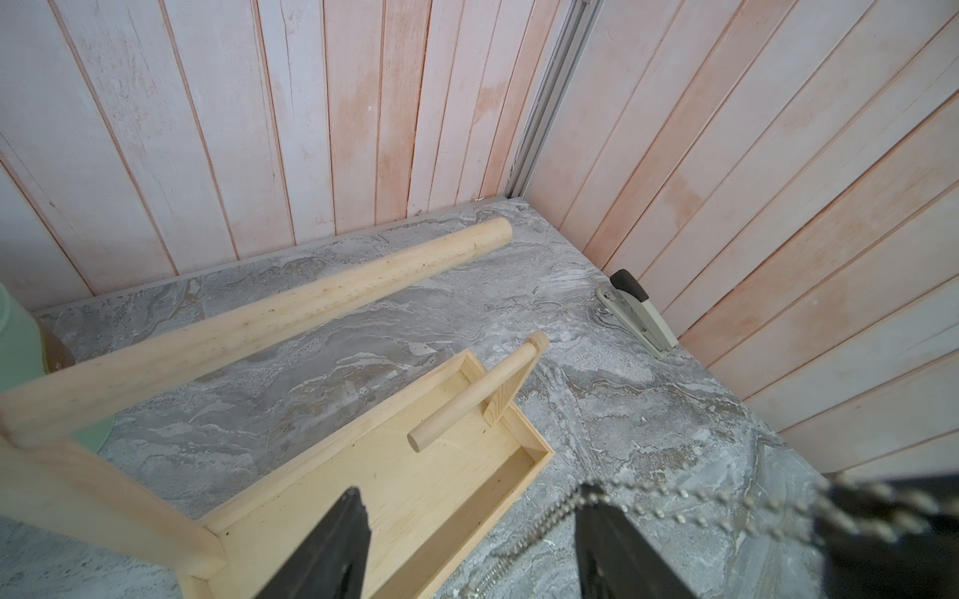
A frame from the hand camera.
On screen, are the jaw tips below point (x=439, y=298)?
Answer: Yes.
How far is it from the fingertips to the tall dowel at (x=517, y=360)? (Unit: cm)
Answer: Close to 19.1 cm.
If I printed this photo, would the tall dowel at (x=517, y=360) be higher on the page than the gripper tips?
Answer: Yes.
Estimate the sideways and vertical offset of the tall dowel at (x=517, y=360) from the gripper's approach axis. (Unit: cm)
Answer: Move the gripper 3.9 cm to the right and 7.7 cm down.
